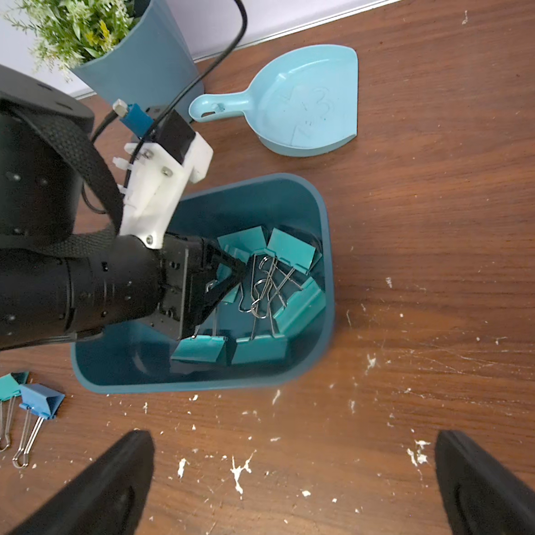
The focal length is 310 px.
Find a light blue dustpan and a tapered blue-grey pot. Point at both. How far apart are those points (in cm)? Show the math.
Light blue dustpan: at (299, 103), depth ≈ 37.8 cm
Tapered blue-grey pot: at (144, 73), depth ≈ 35.4 cm
Offset across the image ≈ 18.2 cm
Depth offset = 37.8 - 35.4 = 2.4 cm
Total distance = √(offset across the image² + depth offset²) = √(18.2² + 2.4²) = 18.4 cm
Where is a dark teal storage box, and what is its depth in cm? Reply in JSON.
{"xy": [123, 362], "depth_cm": 31.9}
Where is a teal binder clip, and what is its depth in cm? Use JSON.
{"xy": [1, 389], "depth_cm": 38.0}
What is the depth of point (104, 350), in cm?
30.9
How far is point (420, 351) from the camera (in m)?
0.250
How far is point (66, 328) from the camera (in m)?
0.177
